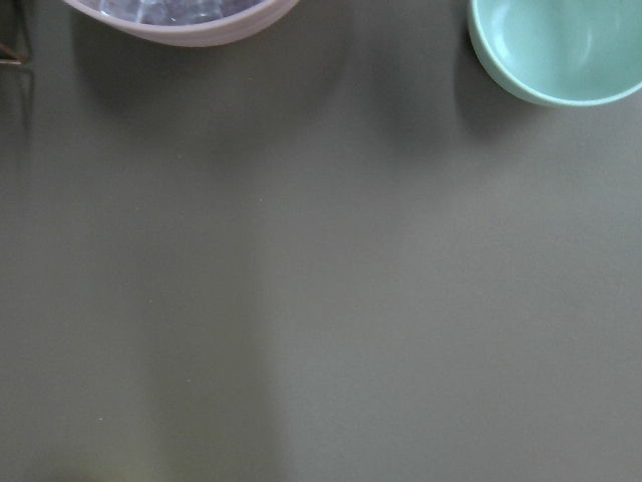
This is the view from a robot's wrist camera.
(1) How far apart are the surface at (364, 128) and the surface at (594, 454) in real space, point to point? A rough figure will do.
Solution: ~30 centimetres
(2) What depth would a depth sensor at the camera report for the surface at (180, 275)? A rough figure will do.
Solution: Somewhere near 34 centimetres.
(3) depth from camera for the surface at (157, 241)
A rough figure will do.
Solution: Somewhere near 34 centimetres.
